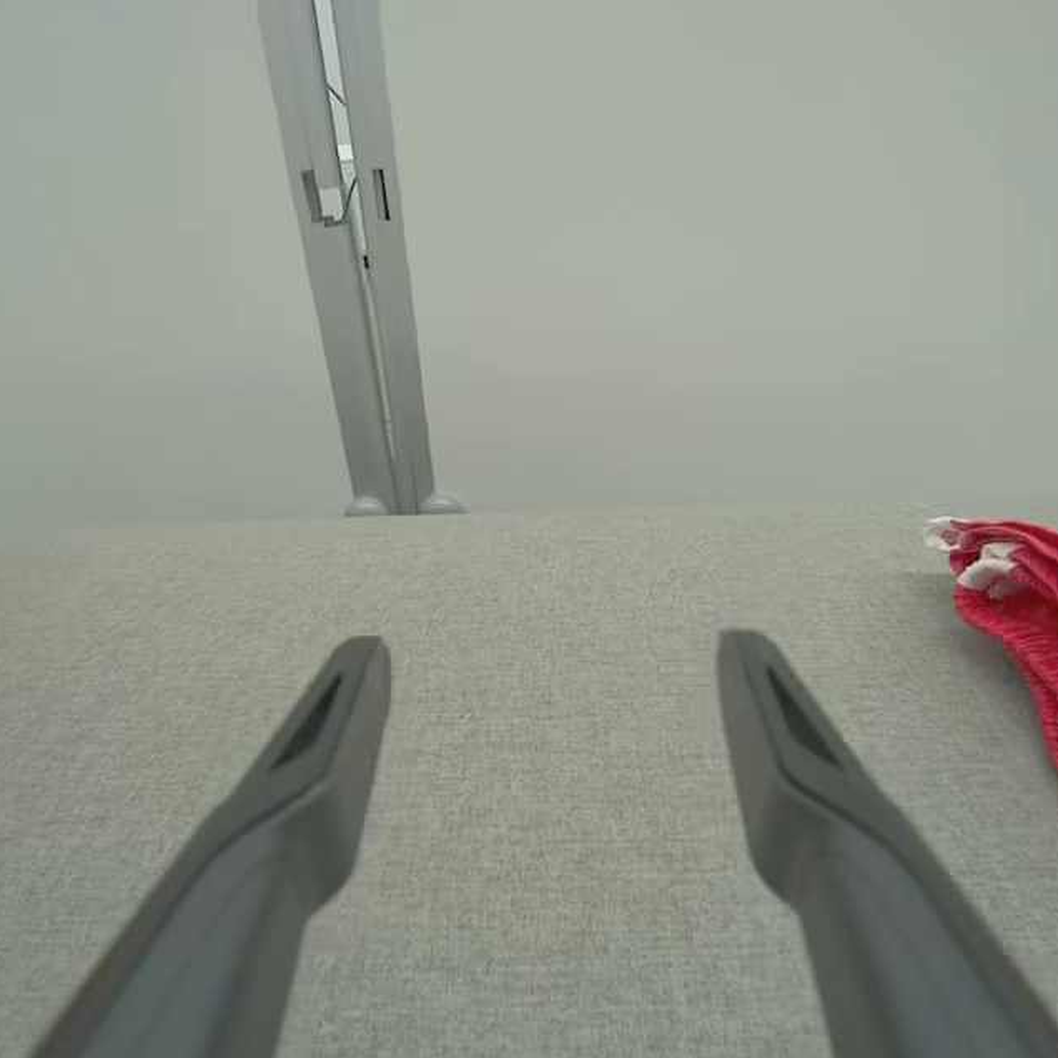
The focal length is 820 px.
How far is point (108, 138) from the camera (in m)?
0.598
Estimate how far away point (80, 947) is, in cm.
21.3
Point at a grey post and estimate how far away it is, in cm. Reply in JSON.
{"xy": [348, 245], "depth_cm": 63.2}
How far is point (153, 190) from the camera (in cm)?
61.5
